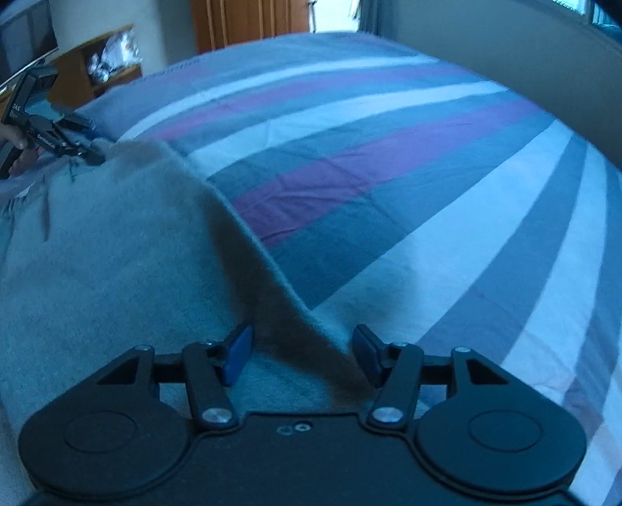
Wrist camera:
Estimate the distance between the camera and the point at (383, 330).
A: 0.287m
B: 0.150m
C: 0.552m
D: 1.059m
Answer:
B
Need depth of the low shelf located at (97, 58) from the camera.
A: 1.709m
B: 0.834m
C: 3.503m
Answer:
B
Tell me how far into the scene the striped sheet located at (427, 175) sits, measured from the camera.
A: 0.233m
B: 0.161m
Answer:
A
Is it the case that the pants located at (97, 253) is closer to the camera than the wooden door located at (248, 19)?
A: No
B: Yes
Answer:
B
Camera-to-point at (533, 363) range?
A: 0.090m
B: 0.129m
Answer:
B
Quick check: how far is the pants located at (97, 253) from the low shelf located at (97, 58)?
A: 6.199m
B: 1.434m
C: 2.981m
Answer:
B
Say how much deeper the point at (186, 86) sits than the point at (95, 352).
A: 0.173m
B: 0.288m
Answer:
B
Tell me the distance from the viewpoint to the point at (224, 38).
A: 1.443m
B: 3.869m
C: 0.881m
D: 2.363m
Answer:
A
